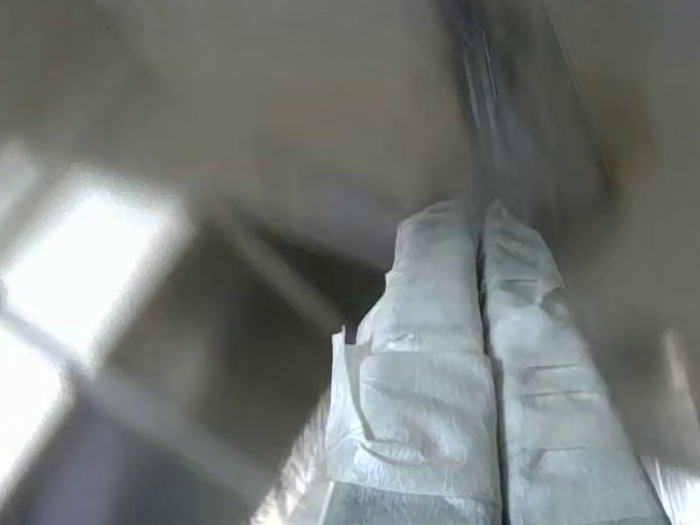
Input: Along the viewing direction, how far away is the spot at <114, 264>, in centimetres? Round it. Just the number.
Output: 52
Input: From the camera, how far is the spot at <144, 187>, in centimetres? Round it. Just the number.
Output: 56
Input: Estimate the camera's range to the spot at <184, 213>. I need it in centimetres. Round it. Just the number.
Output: 54
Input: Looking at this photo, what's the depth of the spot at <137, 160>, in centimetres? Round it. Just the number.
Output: 58
